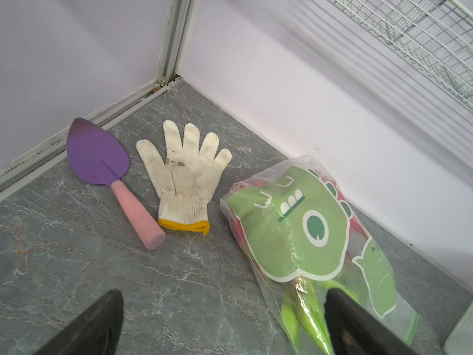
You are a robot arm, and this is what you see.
**If a scanner swept across the photo starting from its left edge, which would it reach first, the white glove near (185,179) or the purple trowel near (98,157)?**
the purple trowel

**Would moving the purple trowel near (98,157) a bit to the left, as the camera sees it, bring it sideways closer to the white glove near (185,179)?**
no

